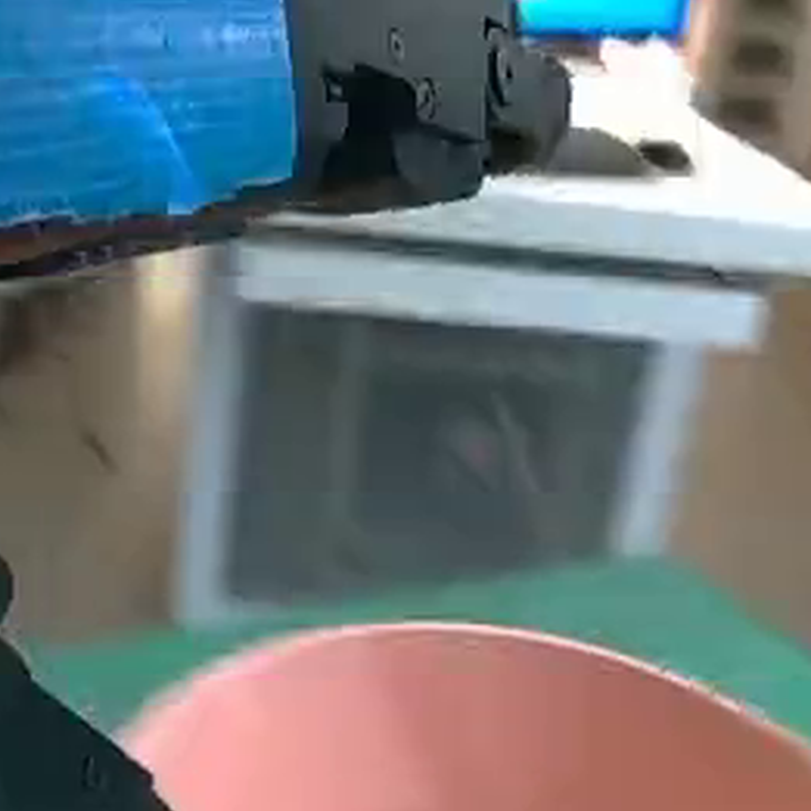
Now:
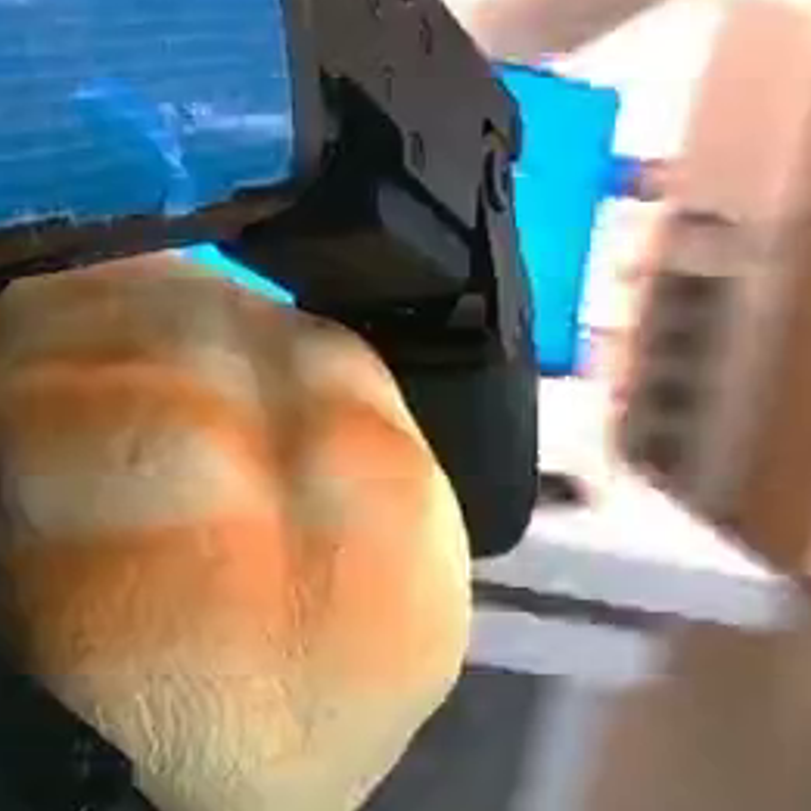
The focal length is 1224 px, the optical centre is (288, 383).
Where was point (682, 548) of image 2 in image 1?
[785, 209]
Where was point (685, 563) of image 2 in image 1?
[790, 225]
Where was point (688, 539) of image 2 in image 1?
[790, 199]
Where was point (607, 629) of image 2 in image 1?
[714, 293]
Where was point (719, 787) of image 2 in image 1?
out of view
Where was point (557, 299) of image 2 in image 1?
out of view
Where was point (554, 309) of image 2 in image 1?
out of view
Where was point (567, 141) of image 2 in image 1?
out of view
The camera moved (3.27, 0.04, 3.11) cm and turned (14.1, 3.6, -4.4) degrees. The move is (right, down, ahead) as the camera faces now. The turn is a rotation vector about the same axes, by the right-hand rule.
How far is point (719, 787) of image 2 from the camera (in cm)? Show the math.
In image 1: out of view, so can't triangulate
Depth ≈ 269.6 cm
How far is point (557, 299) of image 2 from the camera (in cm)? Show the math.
In image 1: out of view, so can't triangulate
Depth ≈ 138.1 cm
